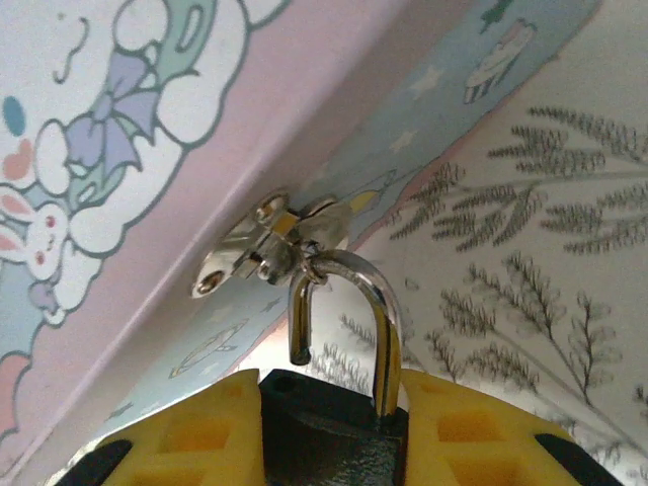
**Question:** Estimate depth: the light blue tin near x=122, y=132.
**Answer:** 5.4 cm.

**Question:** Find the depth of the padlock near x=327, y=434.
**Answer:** 6.9 cm.

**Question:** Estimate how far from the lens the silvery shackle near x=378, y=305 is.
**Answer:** 7.3 cm.

